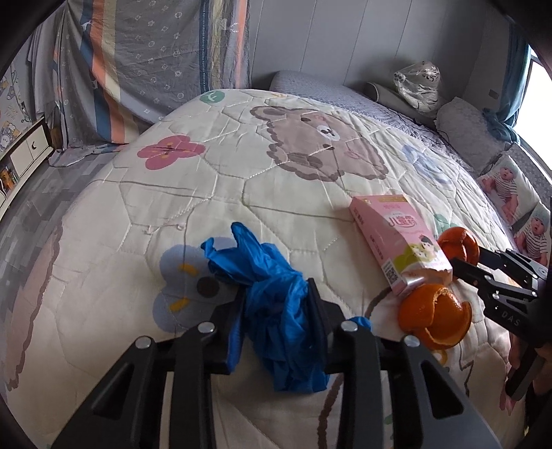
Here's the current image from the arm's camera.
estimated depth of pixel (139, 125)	1.140 m
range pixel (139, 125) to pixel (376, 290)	1.675 m
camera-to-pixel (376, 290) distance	0.146 m
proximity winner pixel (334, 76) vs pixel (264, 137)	pixel (264, 137)
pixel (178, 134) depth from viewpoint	0.242 m
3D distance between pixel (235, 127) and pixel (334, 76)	1.737 m
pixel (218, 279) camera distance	0.132 m
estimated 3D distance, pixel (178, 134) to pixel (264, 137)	0.119 m
